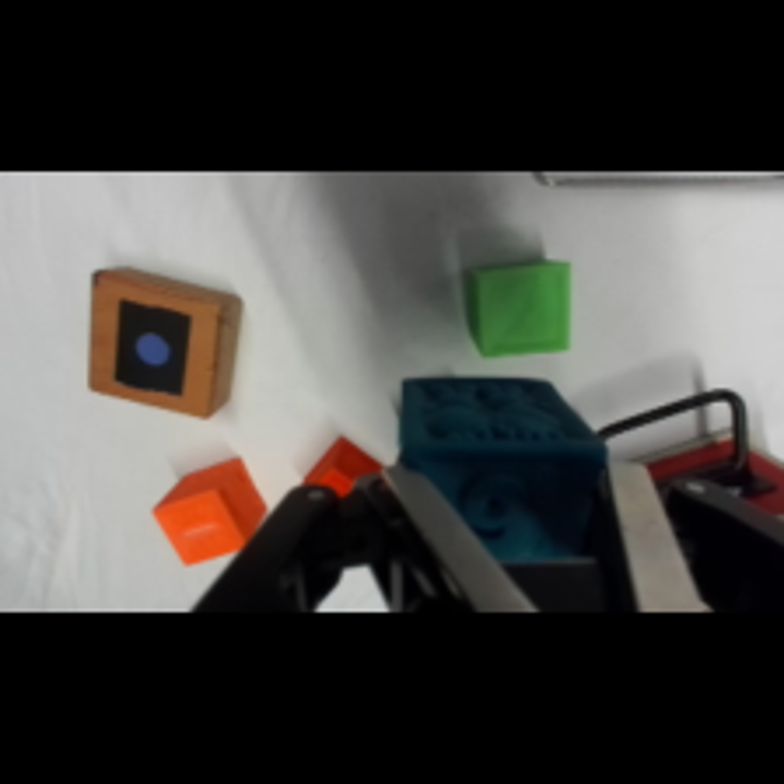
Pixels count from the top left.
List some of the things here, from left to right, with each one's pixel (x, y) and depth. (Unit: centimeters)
- wooden block: [155, 341]; 29.0 cm
- orange block: [215, 512]; 31.7 cm
- orange block: [344, 463]; 32.0 cm
- green block: [512, 309]; 26.6 cm

